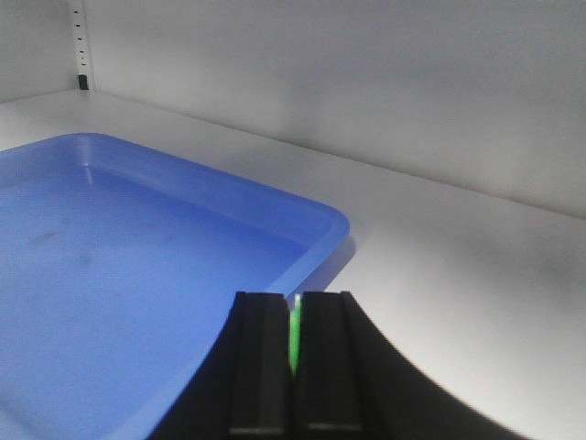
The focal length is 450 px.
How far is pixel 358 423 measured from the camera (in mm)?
76

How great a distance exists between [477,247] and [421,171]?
5.74 inches

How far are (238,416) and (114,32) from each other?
71.2 cm

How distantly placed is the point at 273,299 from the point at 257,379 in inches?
1.21

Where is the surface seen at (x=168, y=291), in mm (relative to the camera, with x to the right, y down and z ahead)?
(-82, 57, 298)

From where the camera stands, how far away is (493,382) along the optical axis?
9.78 inches

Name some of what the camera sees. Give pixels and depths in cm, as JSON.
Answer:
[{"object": "green spoon", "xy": [295, 335], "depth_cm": 9.5}]

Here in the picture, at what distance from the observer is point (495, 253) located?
0.366 m

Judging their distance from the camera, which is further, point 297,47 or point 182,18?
point 182,18

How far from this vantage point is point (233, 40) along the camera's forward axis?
0.569 m

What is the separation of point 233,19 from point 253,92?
89 mm

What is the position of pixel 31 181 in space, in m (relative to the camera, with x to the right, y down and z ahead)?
(-0.242, -0.021, 0.424)

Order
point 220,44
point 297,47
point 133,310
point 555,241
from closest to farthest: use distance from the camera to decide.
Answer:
1. point 133,310
2. point 555,241
3. point 297,47
4. point 220,44

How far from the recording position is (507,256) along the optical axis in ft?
1.189

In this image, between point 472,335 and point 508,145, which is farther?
point 508,145

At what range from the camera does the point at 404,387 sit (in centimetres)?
7.5

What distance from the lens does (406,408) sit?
0.069 m

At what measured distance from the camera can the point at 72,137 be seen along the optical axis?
1.500ft
